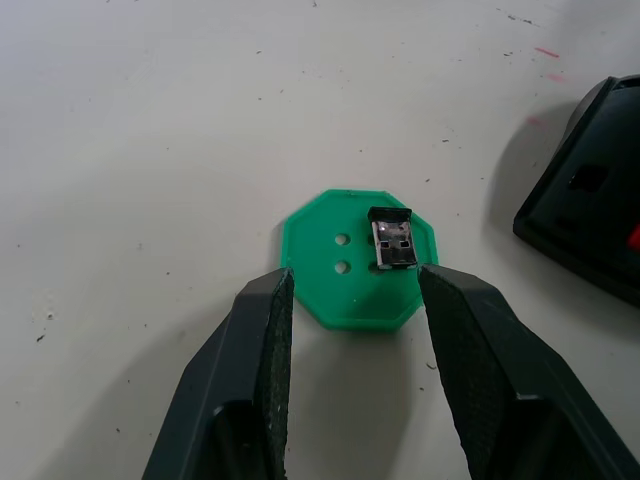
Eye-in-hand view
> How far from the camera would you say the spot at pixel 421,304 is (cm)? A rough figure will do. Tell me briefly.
Somewhere near 11 cm.
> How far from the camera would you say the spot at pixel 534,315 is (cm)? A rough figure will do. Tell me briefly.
Somewhere near 11 cm.
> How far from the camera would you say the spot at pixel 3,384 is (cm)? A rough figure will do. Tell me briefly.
Somewhere near 10 cm.
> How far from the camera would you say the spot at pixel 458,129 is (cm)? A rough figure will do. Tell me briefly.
Somewhere near 16 cm.
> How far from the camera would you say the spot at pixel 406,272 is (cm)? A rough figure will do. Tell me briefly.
Somewhere near 12 cm.
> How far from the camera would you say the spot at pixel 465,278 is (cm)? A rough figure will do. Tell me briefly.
Somewhere near 8 cm.
